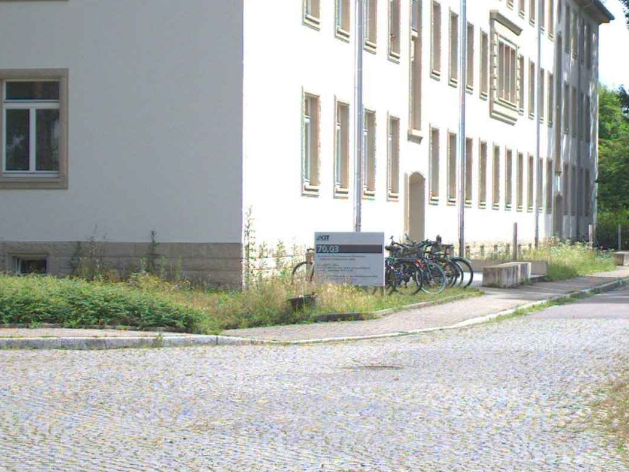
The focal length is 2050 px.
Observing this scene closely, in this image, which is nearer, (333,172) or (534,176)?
(333,172)

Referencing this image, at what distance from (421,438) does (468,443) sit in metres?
0.35

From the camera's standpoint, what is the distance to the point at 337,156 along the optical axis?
43.9 m

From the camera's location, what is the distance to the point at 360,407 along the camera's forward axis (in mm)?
16868

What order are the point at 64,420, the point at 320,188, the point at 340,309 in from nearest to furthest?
the point at 64,420 → the point at 340,309 → the point at 320,188

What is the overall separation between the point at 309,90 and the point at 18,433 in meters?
27.4

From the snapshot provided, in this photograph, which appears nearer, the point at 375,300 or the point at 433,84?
the point at 375,300

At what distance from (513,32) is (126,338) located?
42.5 meters

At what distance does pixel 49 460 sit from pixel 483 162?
49.3 m

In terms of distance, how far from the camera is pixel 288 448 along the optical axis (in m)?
13.7

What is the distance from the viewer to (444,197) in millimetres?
56213

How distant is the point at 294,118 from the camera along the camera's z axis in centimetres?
4039

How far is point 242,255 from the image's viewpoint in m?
38.2

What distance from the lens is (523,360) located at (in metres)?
22.8

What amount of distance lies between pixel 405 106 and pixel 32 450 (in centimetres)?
3793

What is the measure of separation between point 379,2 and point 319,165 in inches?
260

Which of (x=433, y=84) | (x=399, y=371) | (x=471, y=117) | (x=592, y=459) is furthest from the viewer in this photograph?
(x=471, y=117)

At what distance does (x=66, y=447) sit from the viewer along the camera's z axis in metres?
13.8

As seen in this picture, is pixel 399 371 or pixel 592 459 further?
pixel 399 371

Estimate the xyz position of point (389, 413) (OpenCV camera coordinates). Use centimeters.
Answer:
(60, 140, 1629)

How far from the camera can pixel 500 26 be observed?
6547cm

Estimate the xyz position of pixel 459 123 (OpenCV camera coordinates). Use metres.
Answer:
(4.14, -3.20, 58.52)

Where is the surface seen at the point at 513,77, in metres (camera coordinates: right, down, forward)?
(6.57, -5.21, 67.73)
